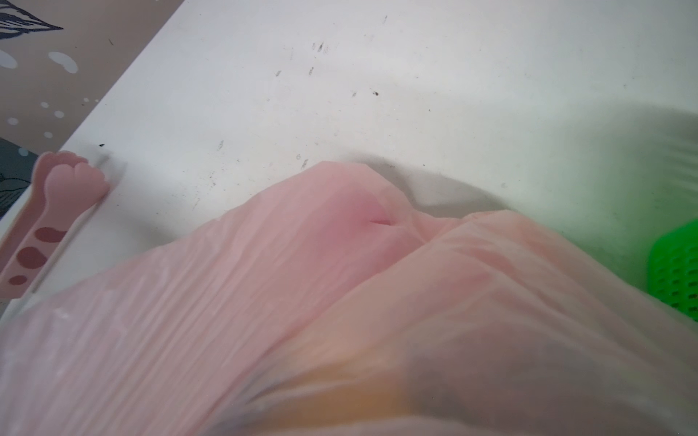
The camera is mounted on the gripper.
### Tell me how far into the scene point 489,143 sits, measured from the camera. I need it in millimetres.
Maybe 240mm.

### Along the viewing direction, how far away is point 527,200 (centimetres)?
Around 21.8cm.

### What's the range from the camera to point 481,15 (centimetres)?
Approximately 29.7cm.

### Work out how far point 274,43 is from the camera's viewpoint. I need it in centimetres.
Looks like 31.1cm.

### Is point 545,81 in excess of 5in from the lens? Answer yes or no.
yes

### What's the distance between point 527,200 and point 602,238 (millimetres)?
Somewhere around 62mm.

